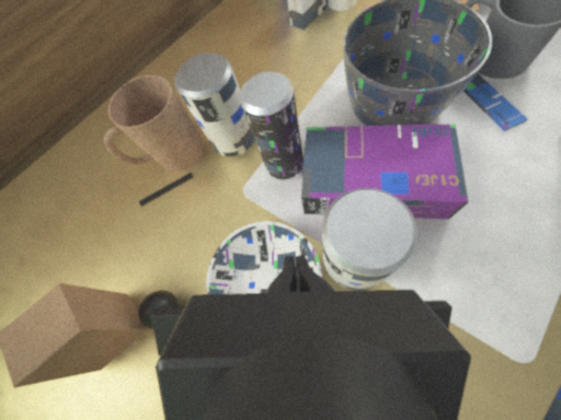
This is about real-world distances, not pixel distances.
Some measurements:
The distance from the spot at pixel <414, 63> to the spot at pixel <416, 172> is 21.0 cm.
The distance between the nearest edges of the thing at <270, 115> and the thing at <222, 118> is 3.2 cm.
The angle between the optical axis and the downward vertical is 24°.
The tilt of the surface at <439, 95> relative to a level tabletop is 85°.
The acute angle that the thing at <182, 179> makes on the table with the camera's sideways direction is 29°.
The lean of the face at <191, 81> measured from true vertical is 90°.
